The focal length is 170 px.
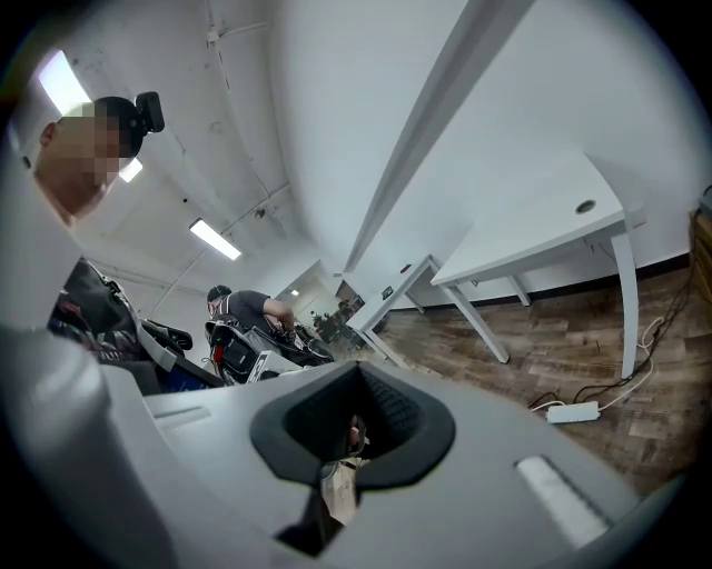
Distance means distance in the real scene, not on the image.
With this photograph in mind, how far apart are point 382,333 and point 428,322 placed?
4.082ft

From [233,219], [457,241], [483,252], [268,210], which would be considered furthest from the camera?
[268,210]

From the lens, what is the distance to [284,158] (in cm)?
200.3

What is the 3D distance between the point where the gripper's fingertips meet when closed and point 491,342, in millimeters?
1090

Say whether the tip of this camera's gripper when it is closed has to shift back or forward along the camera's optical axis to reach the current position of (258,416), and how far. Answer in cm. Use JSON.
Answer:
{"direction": "back", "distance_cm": 6.1}

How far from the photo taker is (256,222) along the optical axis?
110.43 inches

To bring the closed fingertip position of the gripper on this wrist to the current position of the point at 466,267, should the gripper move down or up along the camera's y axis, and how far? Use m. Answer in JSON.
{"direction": "up", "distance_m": 0.104}

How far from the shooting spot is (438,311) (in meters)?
2.082

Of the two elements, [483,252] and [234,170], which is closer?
[483,252]

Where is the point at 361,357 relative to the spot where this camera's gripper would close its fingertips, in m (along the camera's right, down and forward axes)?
(0.042, 1.411, 2.894)

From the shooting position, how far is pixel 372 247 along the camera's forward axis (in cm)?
234.2

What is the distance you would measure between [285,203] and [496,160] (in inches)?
129.25

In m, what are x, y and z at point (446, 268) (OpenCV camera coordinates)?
(0.450, -0.059, 0.805)

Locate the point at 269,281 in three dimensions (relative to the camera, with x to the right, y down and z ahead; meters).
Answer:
(-2.114, 0.042, 3.697)

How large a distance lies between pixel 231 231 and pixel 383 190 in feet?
8.934

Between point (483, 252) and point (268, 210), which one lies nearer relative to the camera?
point (483, 252)

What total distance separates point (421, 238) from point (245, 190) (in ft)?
8.498

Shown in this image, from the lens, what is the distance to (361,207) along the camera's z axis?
160.1 cm

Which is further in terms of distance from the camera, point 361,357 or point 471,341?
point 361,357

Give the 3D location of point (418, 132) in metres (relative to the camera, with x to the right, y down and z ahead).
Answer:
(0.363, -0.896, 0.794)

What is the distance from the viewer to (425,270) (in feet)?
5.819

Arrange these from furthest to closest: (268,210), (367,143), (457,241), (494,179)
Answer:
(268,210)
(457,241)
(367,143)
(494,179)

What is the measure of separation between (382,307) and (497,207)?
110.4cm

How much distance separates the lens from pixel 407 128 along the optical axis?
74.8 centimetres

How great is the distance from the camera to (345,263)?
10.750 feet

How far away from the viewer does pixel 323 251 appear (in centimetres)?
391.8

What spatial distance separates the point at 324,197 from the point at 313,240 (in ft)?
6.495
